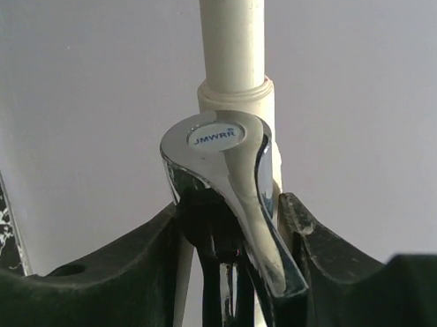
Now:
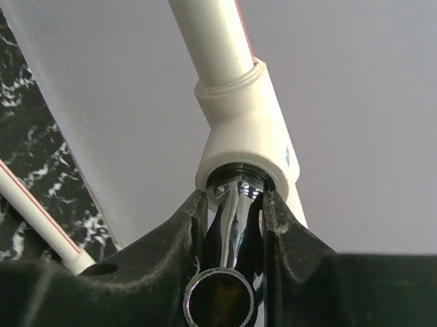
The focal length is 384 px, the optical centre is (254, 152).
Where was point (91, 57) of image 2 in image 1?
[38, 37]
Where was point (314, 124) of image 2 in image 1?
hidden
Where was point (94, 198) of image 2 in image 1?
[4, 190]
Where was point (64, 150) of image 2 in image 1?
out of view
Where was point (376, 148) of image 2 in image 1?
[314, 191]
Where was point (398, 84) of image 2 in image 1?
[346, 135]
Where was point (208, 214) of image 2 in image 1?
moved
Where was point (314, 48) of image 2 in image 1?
[276, 83]
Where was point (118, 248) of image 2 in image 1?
[19, 251]
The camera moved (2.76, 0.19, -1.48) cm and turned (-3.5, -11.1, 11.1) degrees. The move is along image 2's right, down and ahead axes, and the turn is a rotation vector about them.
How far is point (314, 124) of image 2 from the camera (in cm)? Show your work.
Same point in image 1: hidden, so can't triangulate
Depth by eye ≈ 61.3 cm
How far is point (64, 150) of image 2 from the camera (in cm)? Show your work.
Same point in image 1: out of view, so can't triangulate
Depth by eye ≈ 61.6 cm
